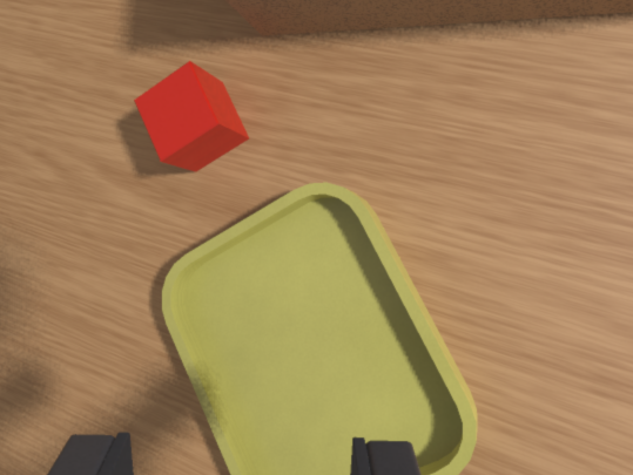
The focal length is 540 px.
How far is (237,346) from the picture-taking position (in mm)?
224

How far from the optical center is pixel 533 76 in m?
0.20

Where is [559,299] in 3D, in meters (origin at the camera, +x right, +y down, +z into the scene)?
(0.084, 0.022, 0.191)

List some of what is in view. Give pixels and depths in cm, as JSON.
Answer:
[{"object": "block", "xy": [190, 119], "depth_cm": 20.5}, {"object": "tray", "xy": [314, 353], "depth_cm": 21.4}]

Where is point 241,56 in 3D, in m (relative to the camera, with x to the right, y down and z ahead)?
(-0.032, -0.078, 0.232)

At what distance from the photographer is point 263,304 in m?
0.22

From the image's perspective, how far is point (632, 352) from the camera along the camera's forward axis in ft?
0.60

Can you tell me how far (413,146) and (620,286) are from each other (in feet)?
0.28

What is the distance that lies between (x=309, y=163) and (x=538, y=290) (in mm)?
98

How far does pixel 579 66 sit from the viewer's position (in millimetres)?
192

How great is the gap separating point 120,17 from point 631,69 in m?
0.21

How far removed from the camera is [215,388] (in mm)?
222

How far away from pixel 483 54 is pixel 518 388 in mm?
122

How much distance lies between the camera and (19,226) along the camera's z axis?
266mm

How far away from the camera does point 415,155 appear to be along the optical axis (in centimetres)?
20.8
